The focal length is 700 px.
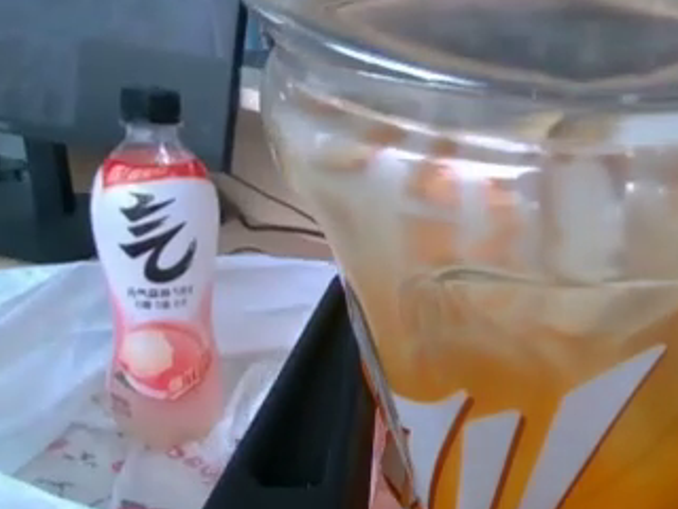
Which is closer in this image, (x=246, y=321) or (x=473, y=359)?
(x=473, y=359)

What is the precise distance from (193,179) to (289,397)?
0.313 m

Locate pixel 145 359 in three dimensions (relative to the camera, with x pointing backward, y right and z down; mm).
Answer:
(-410, -107, 60)

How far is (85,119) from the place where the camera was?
73.7cm

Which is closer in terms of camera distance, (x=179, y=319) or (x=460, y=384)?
(x=460, y=384)

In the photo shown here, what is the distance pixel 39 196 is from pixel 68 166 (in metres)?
0.047

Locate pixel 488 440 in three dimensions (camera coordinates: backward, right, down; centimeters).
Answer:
(-7.6, 1.7, 2.1)

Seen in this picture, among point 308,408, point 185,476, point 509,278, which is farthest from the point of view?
point 185,476

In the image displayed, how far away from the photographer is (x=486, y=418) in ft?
0.248

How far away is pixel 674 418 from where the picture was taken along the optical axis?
73 mm

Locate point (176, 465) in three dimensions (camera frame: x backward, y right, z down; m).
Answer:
(-0.411, -0.091, 0.121)

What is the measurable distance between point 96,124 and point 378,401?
0.699 m

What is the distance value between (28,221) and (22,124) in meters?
0.102

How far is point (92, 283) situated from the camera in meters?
0.467

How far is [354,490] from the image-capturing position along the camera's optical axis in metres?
0.081

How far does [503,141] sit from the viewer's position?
68 mm

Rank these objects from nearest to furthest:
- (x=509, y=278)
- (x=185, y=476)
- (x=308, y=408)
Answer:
(x=509, y=278) → (x=308, y=408) → (x=185, y=476)

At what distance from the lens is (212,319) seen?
1.404ft

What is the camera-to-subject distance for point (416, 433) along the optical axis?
0.081 meters

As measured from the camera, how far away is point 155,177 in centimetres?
38.0

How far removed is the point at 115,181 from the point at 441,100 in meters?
0.333

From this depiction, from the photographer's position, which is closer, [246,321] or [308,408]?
[308,408]

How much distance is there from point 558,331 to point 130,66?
0.694 meters
